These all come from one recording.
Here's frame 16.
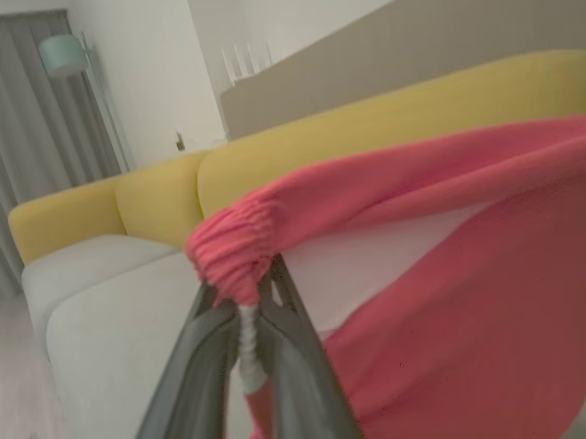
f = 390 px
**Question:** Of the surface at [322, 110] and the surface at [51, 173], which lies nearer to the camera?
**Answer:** the surface at [322, 110]

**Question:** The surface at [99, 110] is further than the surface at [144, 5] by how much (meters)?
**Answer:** approx. 1.17 meters

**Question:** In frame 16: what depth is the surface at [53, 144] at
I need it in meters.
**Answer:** approx. 2.79 meters

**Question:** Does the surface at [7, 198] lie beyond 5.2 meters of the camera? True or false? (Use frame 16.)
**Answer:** false

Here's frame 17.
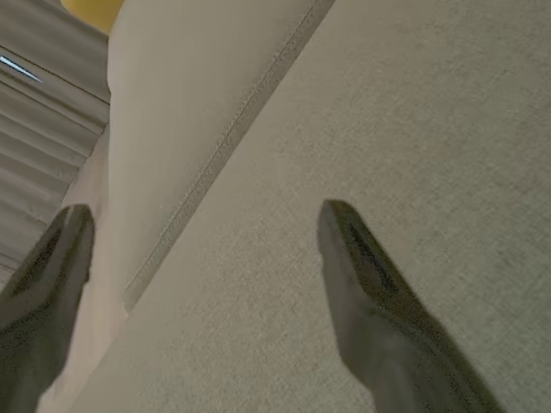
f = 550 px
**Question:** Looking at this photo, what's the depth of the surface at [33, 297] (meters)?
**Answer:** approx. 0.08 meters

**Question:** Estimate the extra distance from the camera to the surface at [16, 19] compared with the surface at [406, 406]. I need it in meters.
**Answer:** approx. 3.13 meters

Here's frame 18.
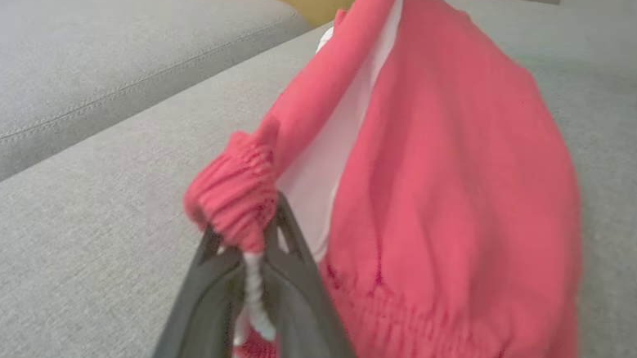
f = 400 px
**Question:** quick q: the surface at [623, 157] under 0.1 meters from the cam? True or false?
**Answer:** false

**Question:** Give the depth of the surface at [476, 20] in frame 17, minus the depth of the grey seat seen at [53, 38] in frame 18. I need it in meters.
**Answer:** -0.21 meters

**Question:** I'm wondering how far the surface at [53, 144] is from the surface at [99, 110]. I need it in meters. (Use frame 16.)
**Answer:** approx. 0.46 meters

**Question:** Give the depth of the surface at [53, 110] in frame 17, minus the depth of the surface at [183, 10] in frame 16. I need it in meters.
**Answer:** 1.89 meters

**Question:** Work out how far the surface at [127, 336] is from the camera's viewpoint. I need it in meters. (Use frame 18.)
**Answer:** approx. 0.15 meters

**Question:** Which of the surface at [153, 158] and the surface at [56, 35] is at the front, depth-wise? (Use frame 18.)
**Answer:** the surface at [153, 158]

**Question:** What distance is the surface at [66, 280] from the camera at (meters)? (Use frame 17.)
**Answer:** approx. 0.09 meters

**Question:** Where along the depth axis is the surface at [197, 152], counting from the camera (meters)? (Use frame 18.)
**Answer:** approx. 0.25 meters

